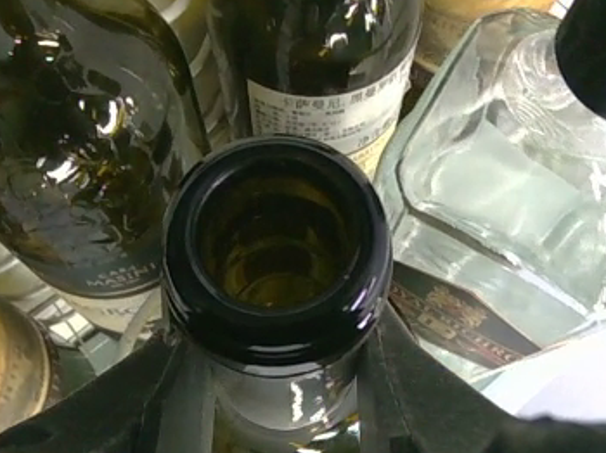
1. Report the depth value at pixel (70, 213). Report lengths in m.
0.18 m.
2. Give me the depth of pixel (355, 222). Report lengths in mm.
I'd say 94 mm.
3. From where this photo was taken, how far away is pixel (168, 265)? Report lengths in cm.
Looks like 9 cm.
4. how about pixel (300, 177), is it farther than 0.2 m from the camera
no
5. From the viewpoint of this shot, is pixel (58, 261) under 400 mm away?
yes
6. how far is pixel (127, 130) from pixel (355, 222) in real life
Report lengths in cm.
Somewhere around 10 cm.
